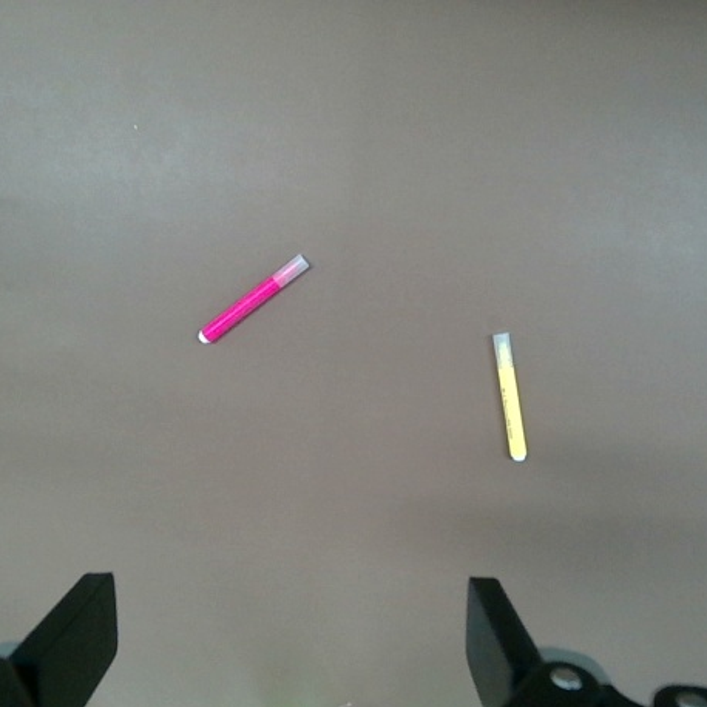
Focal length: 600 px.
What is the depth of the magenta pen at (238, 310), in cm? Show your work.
Real size ≈ 13.4 cm
Endpoints: (201, 340), (305, 259)
Apparent size = sqrt((305 - 201)^2 + (340 - 259)^2) = 132 px
Depth = focal length * real size / apparent size = 600 * 13.4 / 132 = 60.9 cm
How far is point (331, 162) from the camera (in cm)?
58.4
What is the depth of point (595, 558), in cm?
64.0
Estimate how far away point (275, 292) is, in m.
0.607
